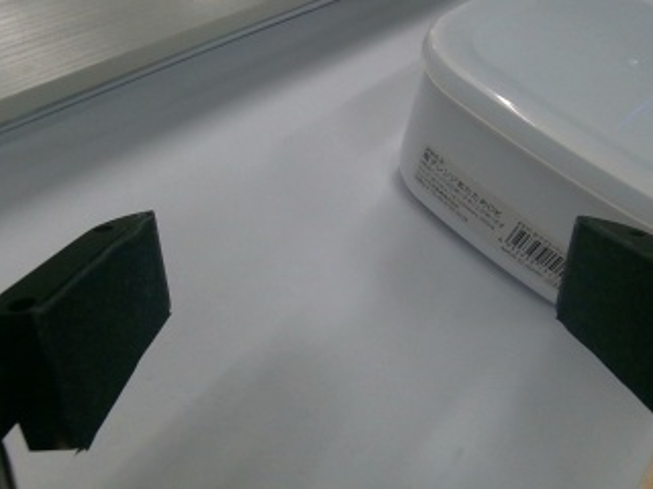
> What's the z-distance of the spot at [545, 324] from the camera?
Roughly 6 in.
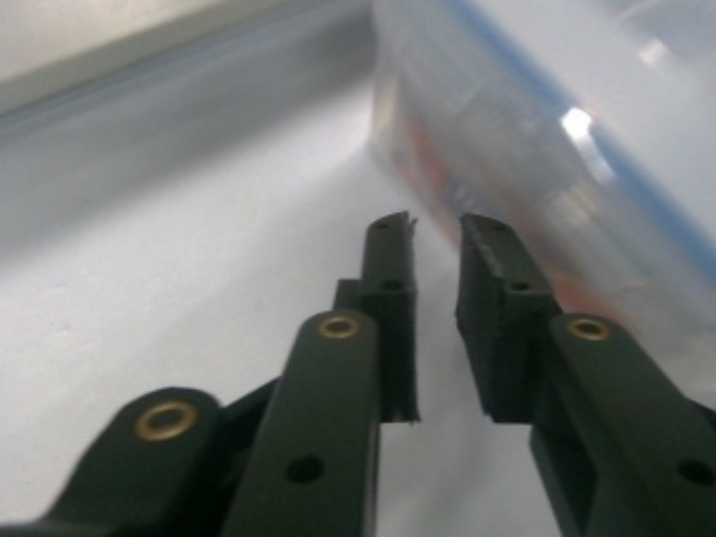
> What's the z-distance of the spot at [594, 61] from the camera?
Roughly 7 in.
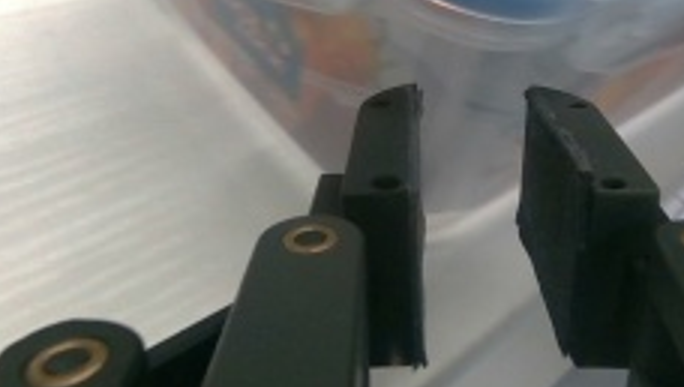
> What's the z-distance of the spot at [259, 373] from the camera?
Roughly 2 in.
